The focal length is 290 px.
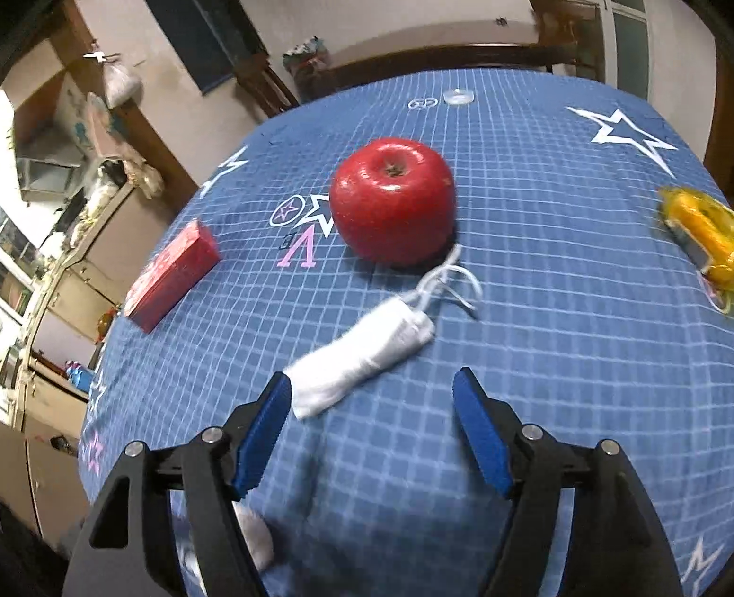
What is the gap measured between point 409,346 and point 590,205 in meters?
0.176

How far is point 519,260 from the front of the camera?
0.161 meters

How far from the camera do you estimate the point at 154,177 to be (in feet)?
3.218

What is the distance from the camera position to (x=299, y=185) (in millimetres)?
300

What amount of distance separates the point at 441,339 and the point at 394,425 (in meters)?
0.052

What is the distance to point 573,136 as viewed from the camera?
0.686ft

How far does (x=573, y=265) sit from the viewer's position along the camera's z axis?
0.146 metres

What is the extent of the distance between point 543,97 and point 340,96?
1.146 ft

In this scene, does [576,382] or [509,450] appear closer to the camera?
[509,450]

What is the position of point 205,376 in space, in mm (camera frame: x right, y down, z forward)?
(-129, 61, 200)

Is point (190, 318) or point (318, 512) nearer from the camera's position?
point (318, 512)

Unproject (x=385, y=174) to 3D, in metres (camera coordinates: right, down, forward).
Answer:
(0.010, -0.067, 0.147)

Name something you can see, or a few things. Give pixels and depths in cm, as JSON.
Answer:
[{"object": "apple", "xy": [393, 200], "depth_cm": 14.5}, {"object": "folded face mask", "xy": [365, 356], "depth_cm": 14.6}]

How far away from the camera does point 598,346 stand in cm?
11.7

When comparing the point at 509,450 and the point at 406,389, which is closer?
the point at 509,450

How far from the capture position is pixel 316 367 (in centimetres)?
14.9

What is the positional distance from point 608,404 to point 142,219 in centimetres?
169.1

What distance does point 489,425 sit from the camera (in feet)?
0.254
